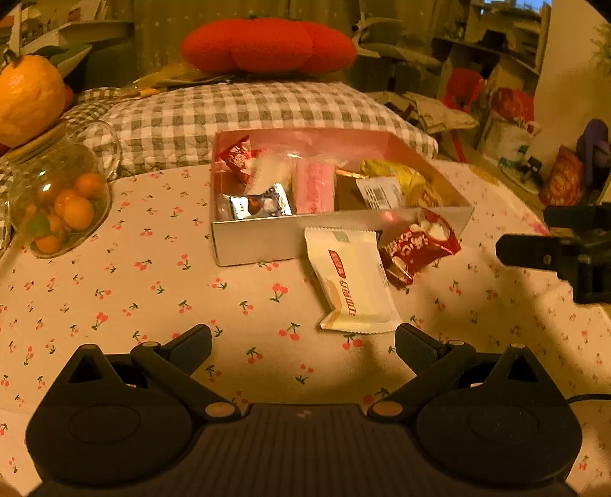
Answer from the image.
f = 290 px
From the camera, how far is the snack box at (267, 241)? around 22.3 cm
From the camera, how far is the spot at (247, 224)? around 20.7 cm
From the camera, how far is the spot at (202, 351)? around 11.9 cm
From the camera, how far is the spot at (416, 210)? around 23.6 cm
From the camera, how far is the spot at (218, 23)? around 38.7 cm
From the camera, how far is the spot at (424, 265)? around 22.9 cm
